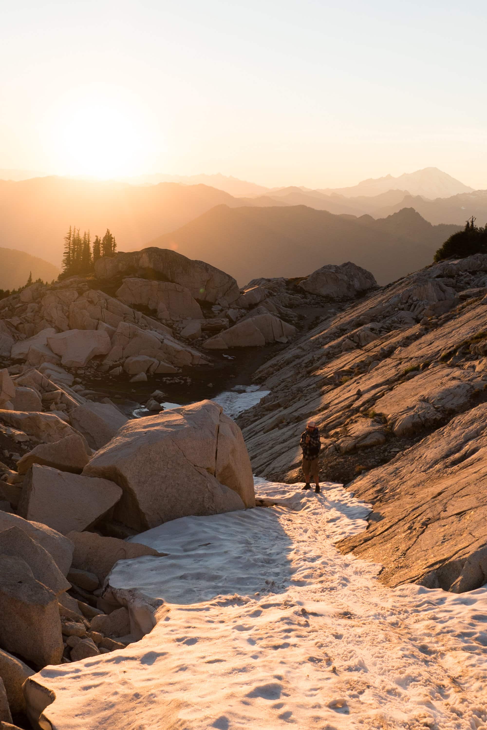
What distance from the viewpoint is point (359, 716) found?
5375mm

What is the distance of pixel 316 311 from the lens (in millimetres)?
64875

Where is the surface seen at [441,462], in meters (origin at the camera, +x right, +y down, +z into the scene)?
(5.01, 2.46, 13.08)

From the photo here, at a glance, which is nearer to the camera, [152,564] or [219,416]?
[152,564]

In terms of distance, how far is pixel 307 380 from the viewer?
31.7 meters

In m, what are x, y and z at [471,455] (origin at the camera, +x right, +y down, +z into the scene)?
(5.49, 2.17, 12.42)

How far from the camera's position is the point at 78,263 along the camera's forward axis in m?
73.0

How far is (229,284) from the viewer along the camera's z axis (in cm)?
6462

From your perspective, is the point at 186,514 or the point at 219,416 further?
the point at 219,416

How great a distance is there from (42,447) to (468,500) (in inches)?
369

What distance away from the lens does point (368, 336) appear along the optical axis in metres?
35.2

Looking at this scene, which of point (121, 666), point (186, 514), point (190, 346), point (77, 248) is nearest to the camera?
point (121, 666)

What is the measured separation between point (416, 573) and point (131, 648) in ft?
15.9

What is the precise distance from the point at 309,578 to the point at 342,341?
29349 mm

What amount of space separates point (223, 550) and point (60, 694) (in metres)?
5.06

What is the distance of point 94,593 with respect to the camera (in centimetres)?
894

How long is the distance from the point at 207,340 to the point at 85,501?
142ft

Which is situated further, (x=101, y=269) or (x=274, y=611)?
(x=101, y=269)

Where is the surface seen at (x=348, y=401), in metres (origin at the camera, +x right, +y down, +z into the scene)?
(4.41, 1.55, 21.70)

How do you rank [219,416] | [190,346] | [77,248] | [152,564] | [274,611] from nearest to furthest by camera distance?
[274,611] < [152,564] < [219,416] < [190,346] < [77,248]

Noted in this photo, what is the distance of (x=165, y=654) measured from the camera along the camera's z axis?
666cm

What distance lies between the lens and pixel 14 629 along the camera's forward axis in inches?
252

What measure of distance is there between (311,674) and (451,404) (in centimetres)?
1164
